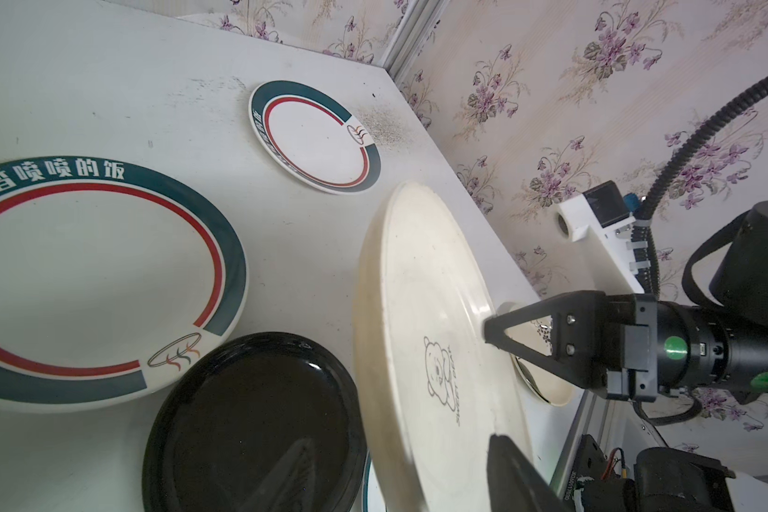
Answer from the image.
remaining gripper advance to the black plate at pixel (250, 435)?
Still 97 mm.
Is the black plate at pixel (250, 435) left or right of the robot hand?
Going by the photo, left.
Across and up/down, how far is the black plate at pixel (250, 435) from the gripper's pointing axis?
Move 112 mm left and 114 mm down.
